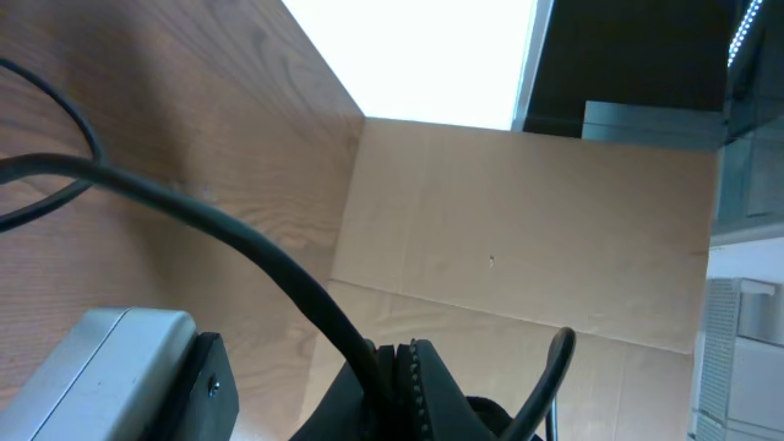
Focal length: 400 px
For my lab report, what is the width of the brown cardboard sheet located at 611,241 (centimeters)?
Close to 40.4 cm.
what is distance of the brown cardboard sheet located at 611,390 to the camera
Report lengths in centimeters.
79.2 cm from the camera.
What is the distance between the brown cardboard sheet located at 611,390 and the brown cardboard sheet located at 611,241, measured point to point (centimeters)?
roughly 29.8 cm
